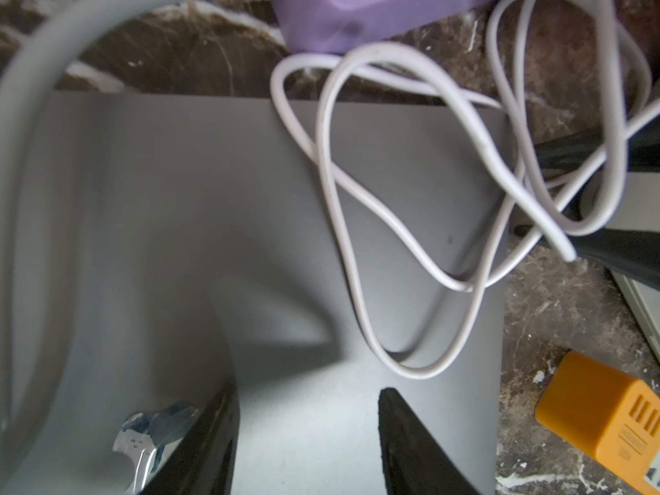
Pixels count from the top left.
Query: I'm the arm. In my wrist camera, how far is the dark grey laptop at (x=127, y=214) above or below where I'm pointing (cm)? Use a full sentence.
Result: To line the gripper up with the dark grey laptop at (x=127, y=214) in its own frame, it must move 5.9 cm up.
